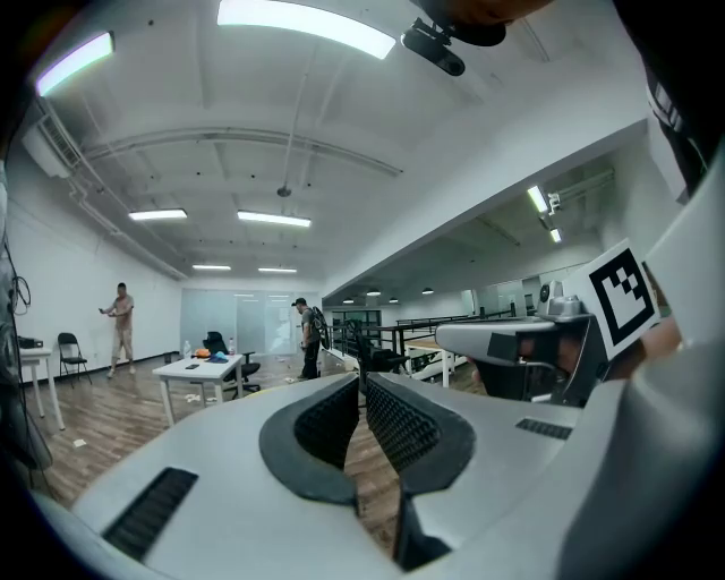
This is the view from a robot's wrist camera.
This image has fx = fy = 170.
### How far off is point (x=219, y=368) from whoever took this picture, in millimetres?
1159 millimetres

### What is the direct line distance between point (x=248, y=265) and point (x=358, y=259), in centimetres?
486.3 centimetres

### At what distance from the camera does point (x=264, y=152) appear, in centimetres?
205.7 centimetres

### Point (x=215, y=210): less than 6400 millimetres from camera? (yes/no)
yes

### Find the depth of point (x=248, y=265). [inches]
234.0 inches

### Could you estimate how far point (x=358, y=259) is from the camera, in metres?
3.909 metres

